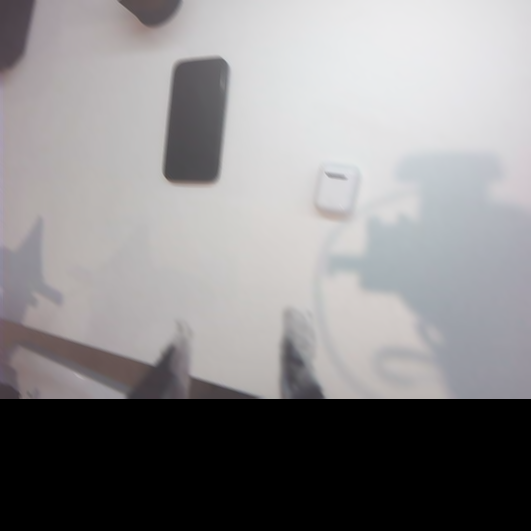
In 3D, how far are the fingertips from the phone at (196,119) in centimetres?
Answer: about 42.8 cm
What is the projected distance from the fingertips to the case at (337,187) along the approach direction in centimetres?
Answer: about 28.7 cm
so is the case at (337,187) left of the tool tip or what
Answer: no
